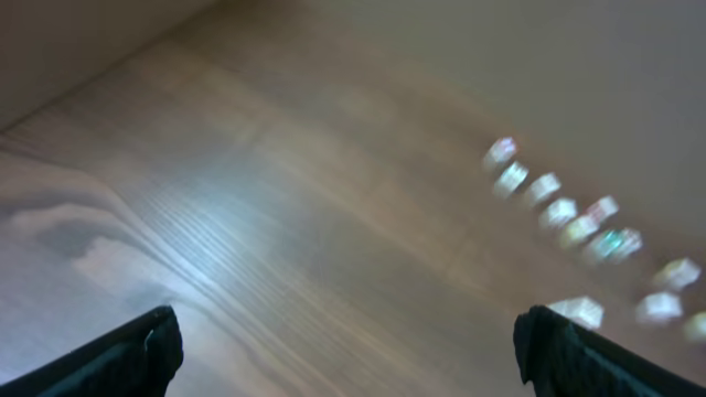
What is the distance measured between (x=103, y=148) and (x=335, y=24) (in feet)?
1.665

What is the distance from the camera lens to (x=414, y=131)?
665 millimetres

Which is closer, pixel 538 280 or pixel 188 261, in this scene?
pixel 188 261

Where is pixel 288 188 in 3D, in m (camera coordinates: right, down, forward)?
(-0.101, -0.017, 0.548)

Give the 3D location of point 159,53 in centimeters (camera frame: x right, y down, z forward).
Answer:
(-34.2, -25.6, 62.3)

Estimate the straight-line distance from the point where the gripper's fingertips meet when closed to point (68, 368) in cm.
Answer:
5.9

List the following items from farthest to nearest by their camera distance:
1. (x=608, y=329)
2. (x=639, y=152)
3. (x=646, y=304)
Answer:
(x=639, y=152) > (x=646, y=304) > (x=608, y=329)

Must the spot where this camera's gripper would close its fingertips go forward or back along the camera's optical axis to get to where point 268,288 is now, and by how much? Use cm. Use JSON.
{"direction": "forward", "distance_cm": 37.6}

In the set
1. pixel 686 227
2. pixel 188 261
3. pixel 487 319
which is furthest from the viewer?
pixel 686 227

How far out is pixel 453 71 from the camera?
72.7 centimetres

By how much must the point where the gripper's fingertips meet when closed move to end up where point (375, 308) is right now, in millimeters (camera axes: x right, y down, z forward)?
(30, 115, 395)

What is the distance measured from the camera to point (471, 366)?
1.580 ft

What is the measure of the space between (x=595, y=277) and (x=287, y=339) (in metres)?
0.516

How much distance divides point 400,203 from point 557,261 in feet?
0.932

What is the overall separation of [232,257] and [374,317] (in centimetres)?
20.8

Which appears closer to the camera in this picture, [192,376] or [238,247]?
[192,376]

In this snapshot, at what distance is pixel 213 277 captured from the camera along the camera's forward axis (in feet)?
1.517

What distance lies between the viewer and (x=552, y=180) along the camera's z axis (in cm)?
64.5

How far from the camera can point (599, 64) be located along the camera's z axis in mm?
581

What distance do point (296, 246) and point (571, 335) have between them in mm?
451

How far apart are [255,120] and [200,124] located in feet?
0.282

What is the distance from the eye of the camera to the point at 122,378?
74 millimetres

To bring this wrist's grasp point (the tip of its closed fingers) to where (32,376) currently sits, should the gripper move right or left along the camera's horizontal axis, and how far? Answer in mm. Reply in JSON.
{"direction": "left", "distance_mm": 54}

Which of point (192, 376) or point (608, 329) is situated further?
point (608, 329)

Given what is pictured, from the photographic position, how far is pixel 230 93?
0.613 meters

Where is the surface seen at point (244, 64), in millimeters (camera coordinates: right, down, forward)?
(-201, -246, 652)

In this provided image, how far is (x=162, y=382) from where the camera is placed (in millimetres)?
88
